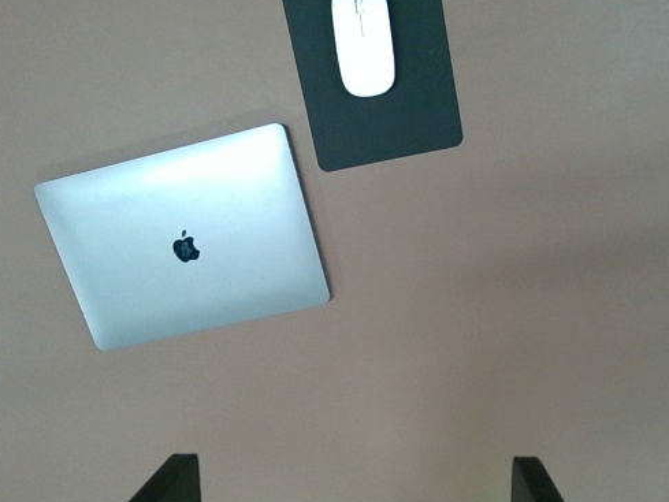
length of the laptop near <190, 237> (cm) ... 30.4
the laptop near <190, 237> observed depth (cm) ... 61.7
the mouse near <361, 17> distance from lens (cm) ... 54.1
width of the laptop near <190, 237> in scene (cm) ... 21.1
